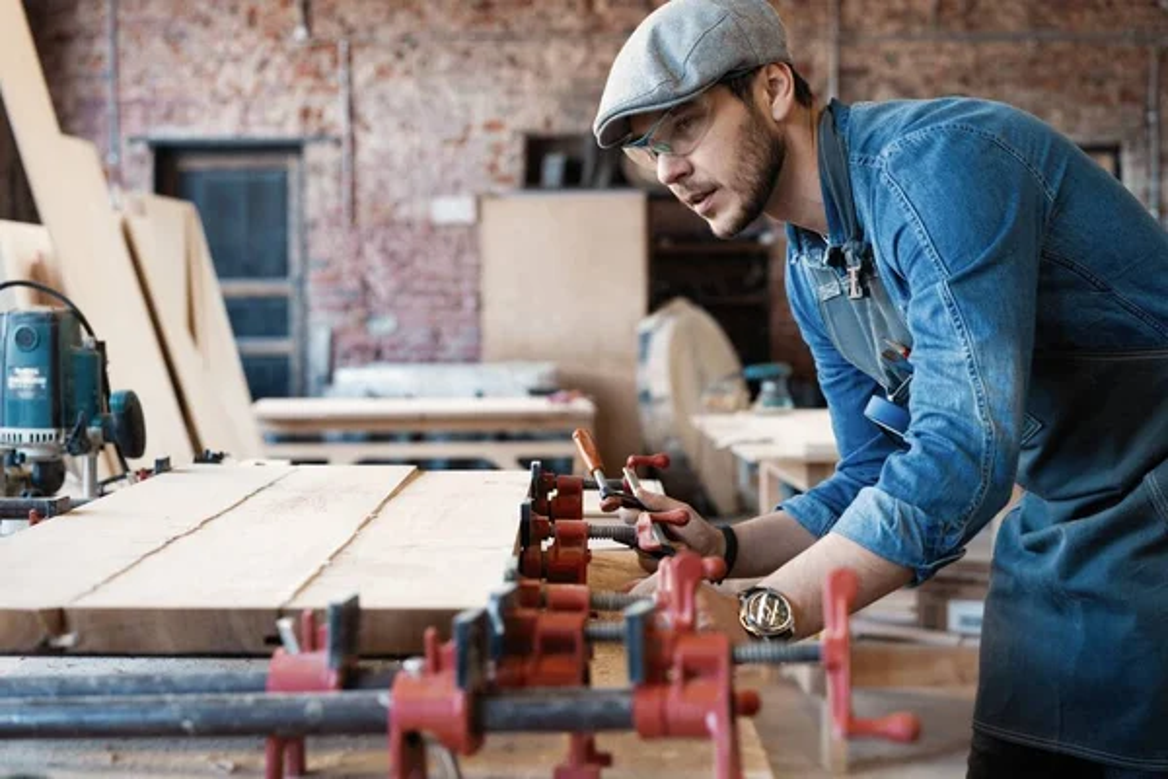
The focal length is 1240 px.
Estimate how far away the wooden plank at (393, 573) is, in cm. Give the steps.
Endpoints: (529, 474), (361, 648)
Actual size ≈ 23.6 cm
Apparent size = sqrt((529 - 361)^2 + (648 - 474)^2) = 242 px
Depth = focal length * actual size / apparent size = 1240 * 23.6 / 242 = 120.9 cm
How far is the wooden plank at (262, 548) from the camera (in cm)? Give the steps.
Endpoints: (98, 651), (409, 467)
Actual size ≈ 32.2 cm
Apparent size = sqrt((409 - 98)^2 + (651 - 467)^2) = 361 px
Depth = focal length * actual size / apparent size = 1240 * 32.2 / 361 = 110.6 cm
